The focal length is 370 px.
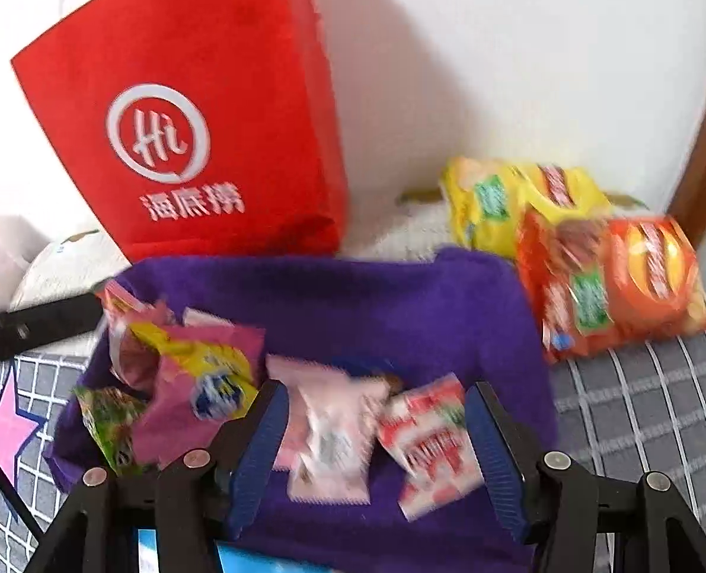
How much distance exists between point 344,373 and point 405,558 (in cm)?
12.3

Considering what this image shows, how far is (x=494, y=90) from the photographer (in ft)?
0.988

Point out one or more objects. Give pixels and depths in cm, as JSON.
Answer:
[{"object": "red-and-white strawberry packet", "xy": [429, 449], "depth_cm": 19.3}, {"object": "pale pink sachet", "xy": [328, 442], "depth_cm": 18.4}, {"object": "grey checked cover", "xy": [654, 413], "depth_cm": 19.1}]

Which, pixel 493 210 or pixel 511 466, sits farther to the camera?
pixel 493 210

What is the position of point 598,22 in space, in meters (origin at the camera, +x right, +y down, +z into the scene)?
(0.231, -0.262, 0.222)

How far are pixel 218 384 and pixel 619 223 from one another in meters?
0.302

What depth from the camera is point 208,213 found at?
0.890 feet

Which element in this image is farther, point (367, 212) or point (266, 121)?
point (367, 212)

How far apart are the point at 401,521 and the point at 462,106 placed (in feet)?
1.165

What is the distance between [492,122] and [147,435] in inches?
15.37

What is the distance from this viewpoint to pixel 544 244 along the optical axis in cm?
23.7

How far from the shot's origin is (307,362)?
10.14 inches

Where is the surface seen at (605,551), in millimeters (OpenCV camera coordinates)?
(156, 167, 141)

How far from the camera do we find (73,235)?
430mm

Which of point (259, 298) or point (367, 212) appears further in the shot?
point (367, 212)

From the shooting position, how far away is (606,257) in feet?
0.719

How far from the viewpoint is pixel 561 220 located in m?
0.243

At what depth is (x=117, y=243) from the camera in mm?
305
